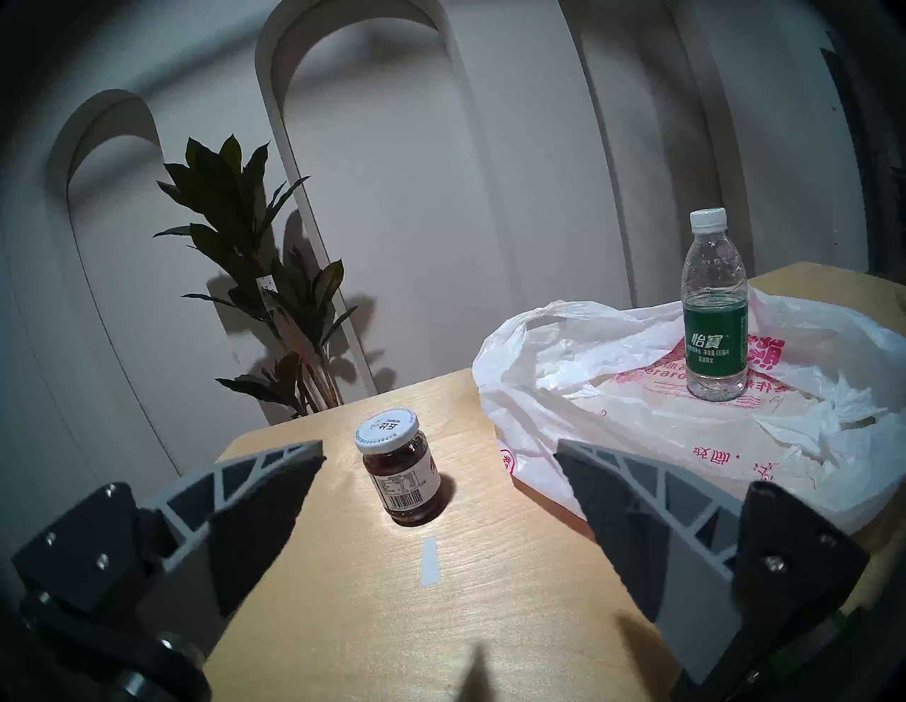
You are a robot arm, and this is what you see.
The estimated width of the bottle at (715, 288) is 6.0 centimetres.
